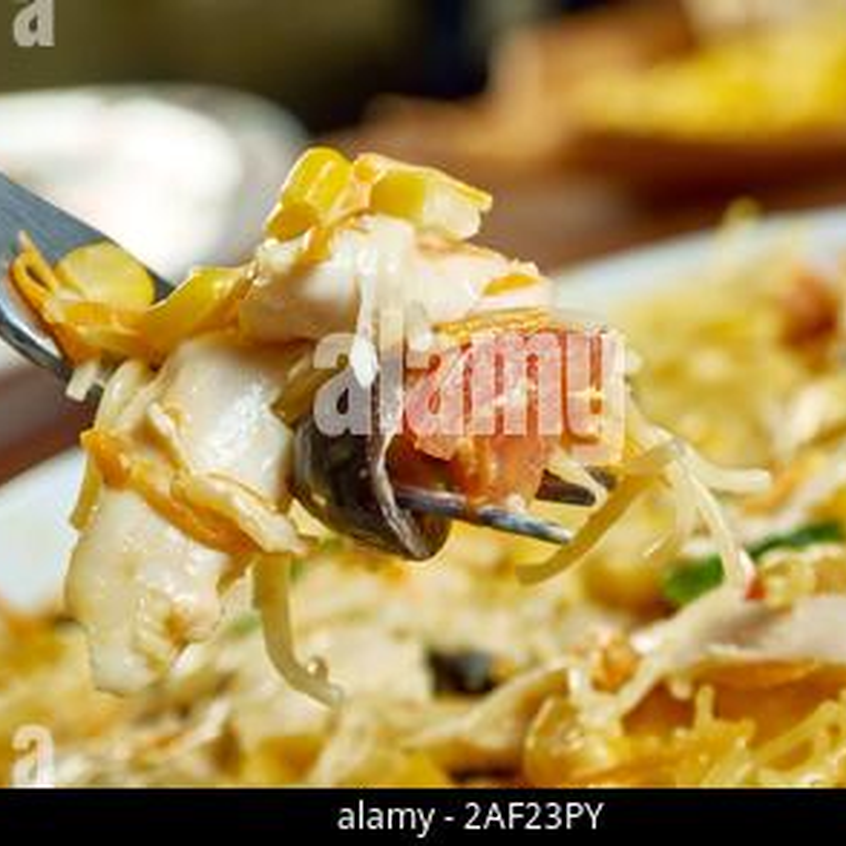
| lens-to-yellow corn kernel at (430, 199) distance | 23.6 centimeters |
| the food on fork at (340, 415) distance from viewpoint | 23.2 centimeters |
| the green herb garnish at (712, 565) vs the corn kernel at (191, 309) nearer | The corn kernel |
